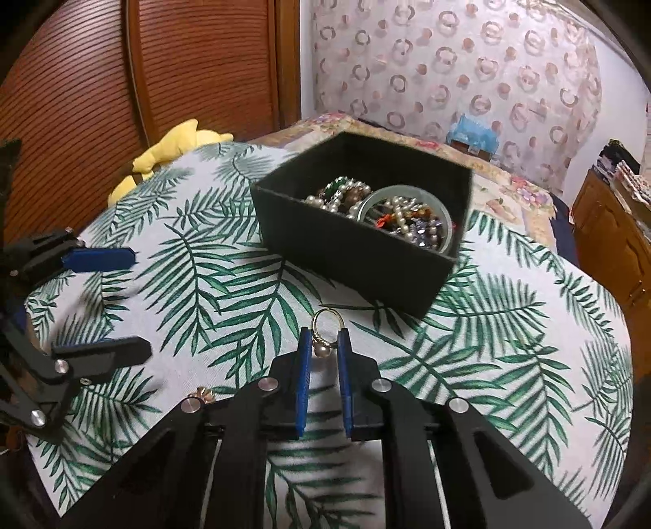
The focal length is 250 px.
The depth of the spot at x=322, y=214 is 131 millimeters.
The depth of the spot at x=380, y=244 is 124 millimeters.
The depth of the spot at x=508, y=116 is 1154 millimeters.
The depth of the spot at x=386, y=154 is 207 millimeters.
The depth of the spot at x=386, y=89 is 1518 millimeters.
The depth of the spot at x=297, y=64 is 1596 millimeters.
